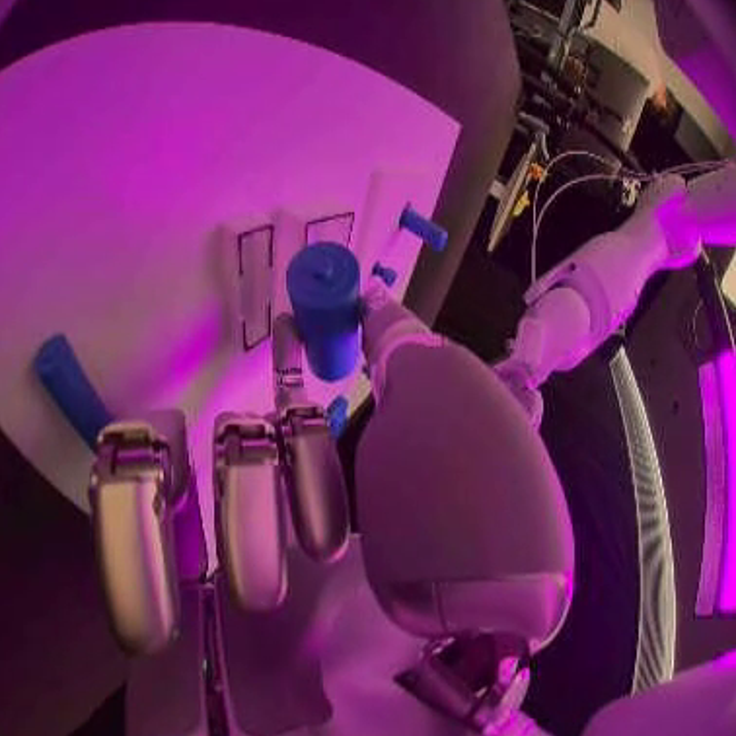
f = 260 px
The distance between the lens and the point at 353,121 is 128 millimetres.
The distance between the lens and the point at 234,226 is 98 millimetres.
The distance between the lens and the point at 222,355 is 134 millimetres.
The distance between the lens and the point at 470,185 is 402 millimetres.
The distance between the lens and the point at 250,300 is 118 millimetres.
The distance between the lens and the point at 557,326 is 284 millimetres.
